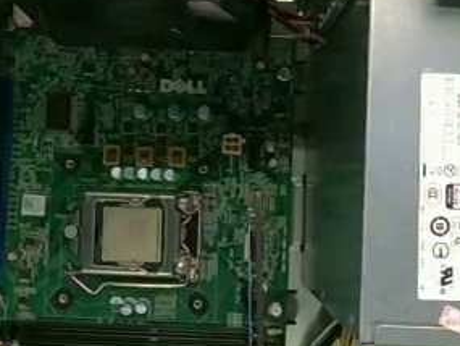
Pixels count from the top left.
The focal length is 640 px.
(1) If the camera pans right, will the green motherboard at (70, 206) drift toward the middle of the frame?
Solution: no
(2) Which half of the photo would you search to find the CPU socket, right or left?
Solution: left
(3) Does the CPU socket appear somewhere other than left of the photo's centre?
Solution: no
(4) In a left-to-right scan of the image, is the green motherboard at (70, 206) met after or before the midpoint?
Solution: before
